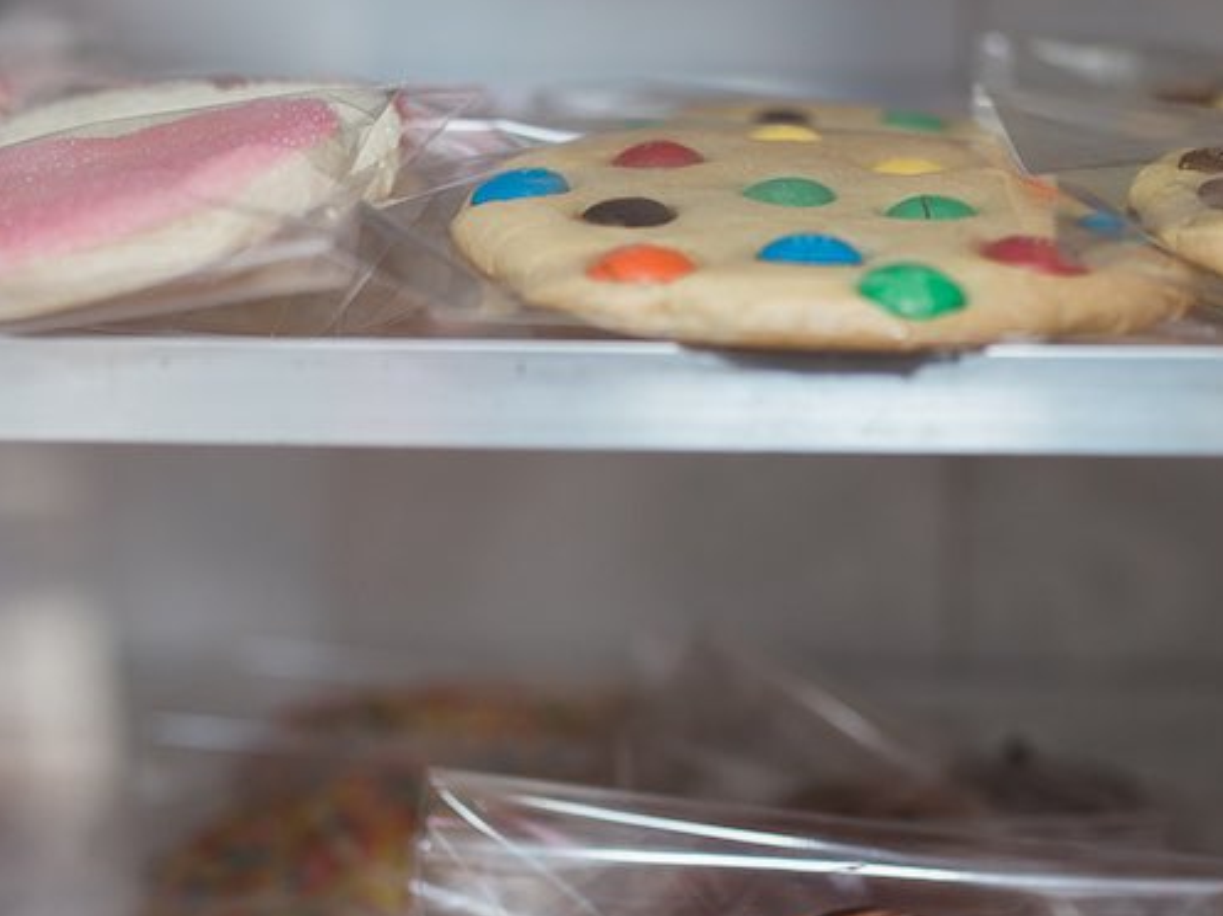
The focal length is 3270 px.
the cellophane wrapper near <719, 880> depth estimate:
463 mm
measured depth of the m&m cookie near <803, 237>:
407 mm
